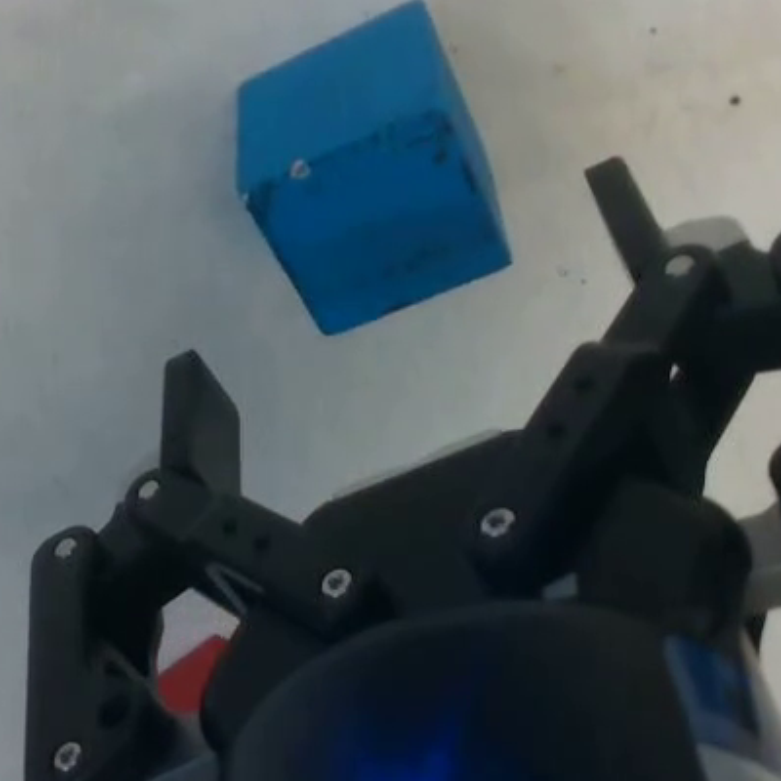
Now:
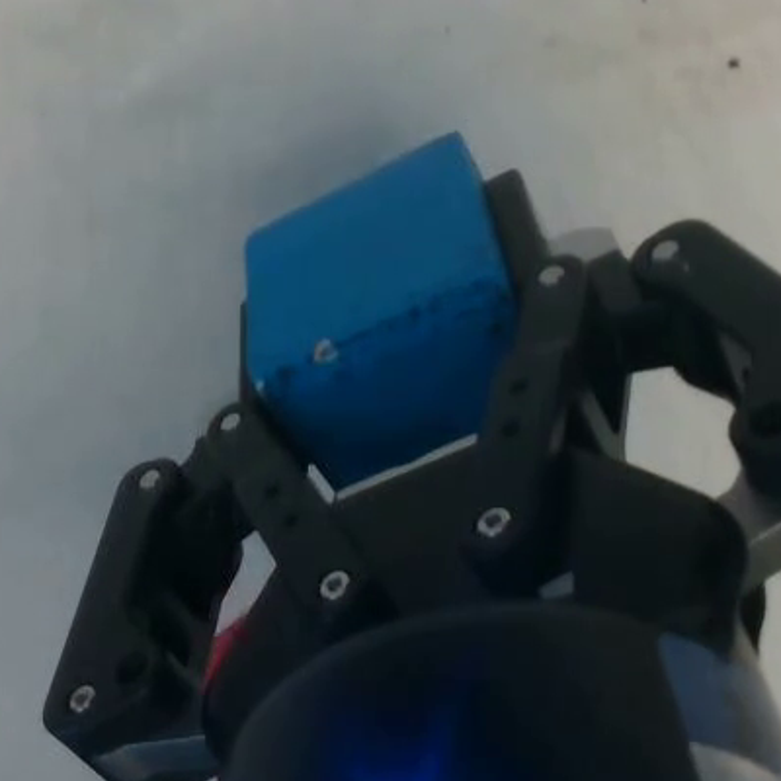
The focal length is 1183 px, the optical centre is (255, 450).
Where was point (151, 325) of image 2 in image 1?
[119, 344]
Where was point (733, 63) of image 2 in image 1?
[734, 100]
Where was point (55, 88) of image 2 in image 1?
[39, 91]
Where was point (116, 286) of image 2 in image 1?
[85, 302]
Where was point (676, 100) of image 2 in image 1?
[676, 135]
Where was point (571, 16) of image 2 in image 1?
[580, 45]
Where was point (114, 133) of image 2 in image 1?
[98, 142]
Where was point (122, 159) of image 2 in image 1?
[104, 169]
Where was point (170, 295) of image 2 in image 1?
[143, 314]
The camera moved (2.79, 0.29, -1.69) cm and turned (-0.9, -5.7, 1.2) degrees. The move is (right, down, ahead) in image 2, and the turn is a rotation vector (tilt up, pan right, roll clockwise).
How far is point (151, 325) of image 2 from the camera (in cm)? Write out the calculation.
Match in image 1: (119, 344)
Lens distortion: small
With the camera's turn undone = (119, 344) rotated by (0.9, 5.7, -1.2) degrees = (235, 328)
Shift in x = 235 - 151 = 84 px
Pixels from centre = 235 - 255 = -20 px
Depth = (focal length × move right - pixels from centre × move ahead) / shift = (1183 × 2.79 - (-20) × (-1.69)) / 84 = (3300.57 - 33.8) / 84 = 3266.77 / 84 = 38.9 cm
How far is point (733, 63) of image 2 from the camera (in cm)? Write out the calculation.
Match in image 1: (734, 100)
Lens distortion: small
With the camera's turn undone = (734, 100) rotated by (0.9, 5.7, -1.2) degrees = (872, 51)
Shift in x = 872 - 733 = 139 px
Pixels from centre = 872 - 255 = 617 px
Depth = (focal length × move right - pixels from centre × move ahead) / shift = (1183 × 2.79 - 617 × (-1.69)) / 139 = (3300.57 - (-1042.73)) / 139 = 4343.3 / 139 = 31.2 cm
